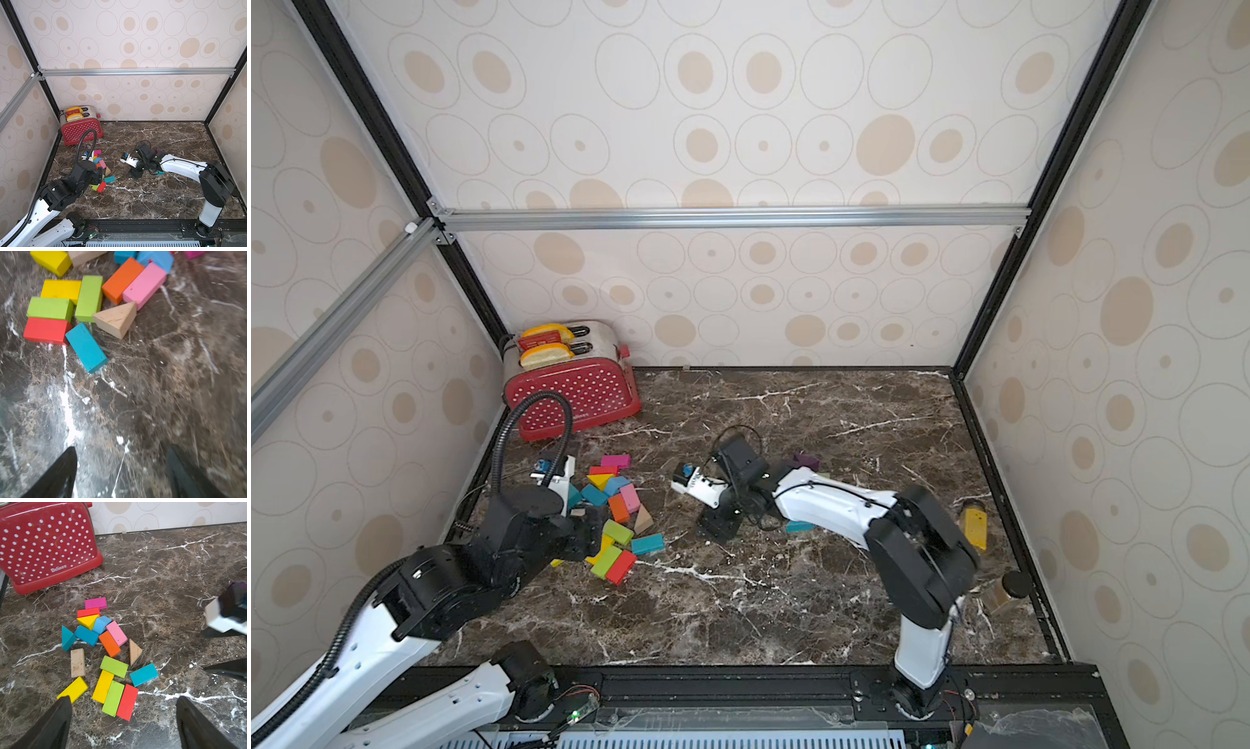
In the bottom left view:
Question: Do you know how wide the red brick @ (127, 701) is? Use a full sentence.
Answer: The true width of the red brick @ (127, 701) is 3.0 cm.

Question: How far from the camera would you say the red brick @ (127, 701) is? Use a full sentence.
Answer: The scene depth at the red brick @ (127, 701) is 28.7 cm.

